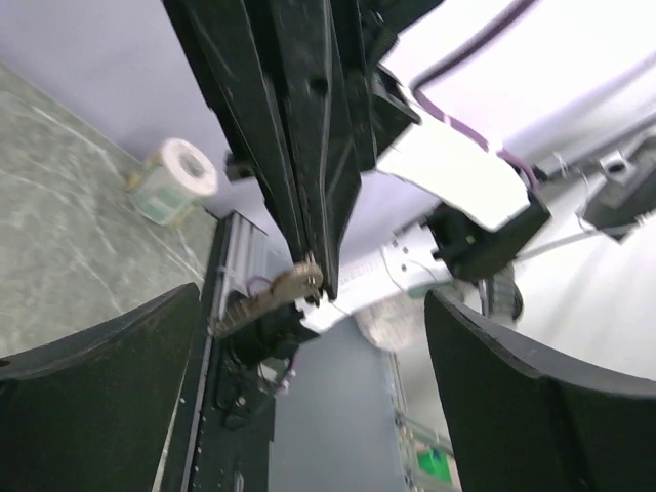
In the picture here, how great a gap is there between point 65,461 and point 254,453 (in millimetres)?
522

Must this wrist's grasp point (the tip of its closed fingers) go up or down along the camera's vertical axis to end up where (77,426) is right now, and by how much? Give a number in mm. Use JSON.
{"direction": "down", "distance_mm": 17}

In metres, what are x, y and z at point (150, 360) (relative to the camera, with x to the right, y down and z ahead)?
(-0.047, 0.030, 0.107)

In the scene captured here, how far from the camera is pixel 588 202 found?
0.774m

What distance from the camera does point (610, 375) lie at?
0.073 metres

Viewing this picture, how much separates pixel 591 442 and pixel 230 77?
0.482ft

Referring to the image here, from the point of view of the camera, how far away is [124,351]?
0.094 m

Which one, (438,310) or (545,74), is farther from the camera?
(545,74)

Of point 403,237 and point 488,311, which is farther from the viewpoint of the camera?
point 488,311

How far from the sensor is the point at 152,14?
53.8 centimetres

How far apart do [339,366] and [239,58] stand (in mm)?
754

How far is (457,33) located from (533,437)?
26.35 inches

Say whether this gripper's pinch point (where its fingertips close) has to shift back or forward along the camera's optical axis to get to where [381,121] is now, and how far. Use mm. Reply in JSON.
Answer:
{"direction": "forward", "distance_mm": 116}

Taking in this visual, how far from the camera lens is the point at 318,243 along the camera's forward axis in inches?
5.94

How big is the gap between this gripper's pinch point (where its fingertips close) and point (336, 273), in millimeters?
16

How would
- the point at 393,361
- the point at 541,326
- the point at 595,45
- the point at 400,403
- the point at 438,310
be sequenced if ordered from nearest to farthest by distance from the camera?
the point at 438,310 → the point at 595,45 → the point at 400,403 → the point at 393,361 → the point at 541,326

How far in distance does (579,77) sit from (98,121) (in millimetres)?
795

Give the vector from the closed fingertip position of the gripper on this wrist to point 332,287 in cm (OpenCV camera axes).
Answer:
(0.8, -0.3, 0.2)

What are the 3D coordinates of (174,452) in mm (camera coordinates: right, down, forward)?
(-174, 234, 457)

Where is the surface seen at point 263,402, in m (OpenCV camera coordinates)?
(-0.092, 0.225, 0.584)

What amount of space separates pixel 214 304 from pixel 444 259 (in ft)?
1.178

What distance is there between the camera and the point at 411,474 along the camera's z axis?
830mm

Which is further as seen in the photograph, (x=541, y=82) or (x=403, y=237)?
(x=541, y=82)

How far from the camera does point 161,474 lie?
42.7cm

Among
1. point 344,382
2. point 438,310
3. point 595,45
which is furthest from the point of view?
point 344,382

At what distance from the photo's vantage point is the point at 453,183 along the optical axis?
356 millimetres

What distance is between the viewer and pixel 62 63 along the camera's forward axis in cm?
56.9
